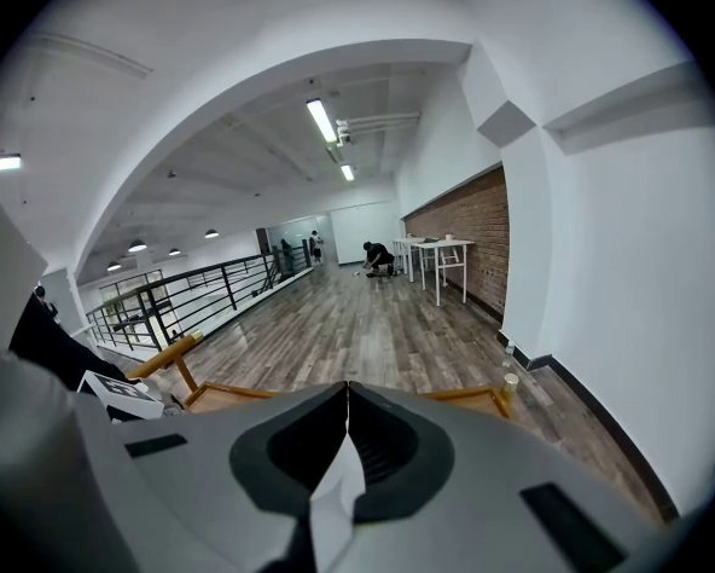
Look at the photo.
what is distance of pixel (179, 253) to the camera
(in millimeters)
Its depth is about 4071 mm.
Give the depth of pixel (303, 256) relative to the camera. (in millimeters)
The depth is 5154 mm.
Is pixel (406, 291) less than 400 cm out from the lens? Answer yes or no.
yes
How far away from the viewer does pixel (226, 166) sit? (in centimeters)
Close to 322.2 cm.
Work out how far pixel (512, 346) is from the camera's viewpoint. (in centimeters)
Estimated at 102.4 cm.
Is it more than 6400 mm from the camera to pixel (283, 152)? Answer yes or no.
no
